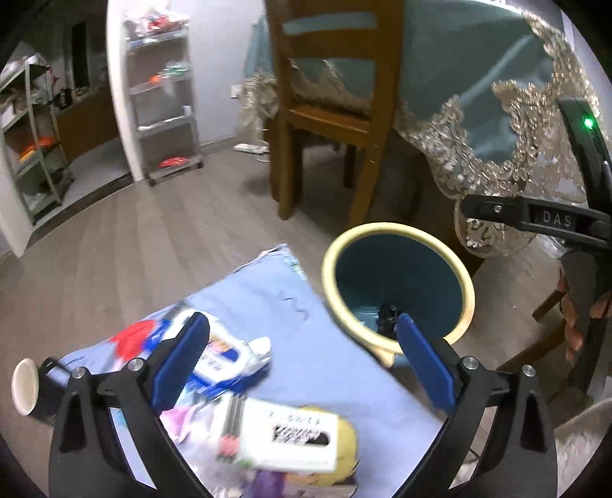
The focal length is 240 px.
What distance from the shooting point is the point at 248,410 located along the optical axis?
0.18 metres

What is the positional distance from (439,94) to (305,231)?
61.2 cm

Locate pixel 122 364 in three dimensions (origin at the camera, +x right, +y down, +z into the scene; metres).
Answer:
(-0.262, 0.165, 0.235)

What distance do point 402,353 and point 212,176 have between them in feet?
3.87

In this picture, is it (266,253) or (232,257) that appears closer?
(266,253)

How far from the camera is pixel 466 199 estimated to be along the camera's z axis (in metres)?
0.15

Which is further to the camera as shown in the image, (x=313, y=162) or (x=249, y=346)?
(x=313, y=162)

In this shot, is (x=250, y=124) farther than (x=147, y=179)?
No

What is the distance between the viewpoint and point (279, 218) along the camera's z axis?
0.87 m

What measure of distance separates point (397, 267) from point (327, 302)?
21.2 centimetres

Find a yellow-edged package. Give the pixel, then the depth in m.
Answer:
(295, 441), 0.174 m

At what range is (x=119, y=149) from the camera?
175.2 cm

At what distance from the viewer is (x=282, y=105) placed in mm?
602

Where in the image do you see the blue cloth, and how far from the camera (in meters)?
(268, 303), 0.328 meters

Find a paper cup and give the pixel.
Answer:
[25, 385]

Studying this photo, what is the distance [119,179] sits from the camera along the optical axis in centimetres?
119.4

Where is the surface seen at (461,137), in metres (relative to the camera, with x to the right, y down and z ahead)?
(0.271, -0.193, 0.302)

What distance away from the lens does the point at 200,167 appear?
1.21 m

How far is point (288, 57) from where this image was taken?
0.47 metres

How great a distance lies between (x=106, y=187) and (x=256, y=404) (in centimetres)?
169.4
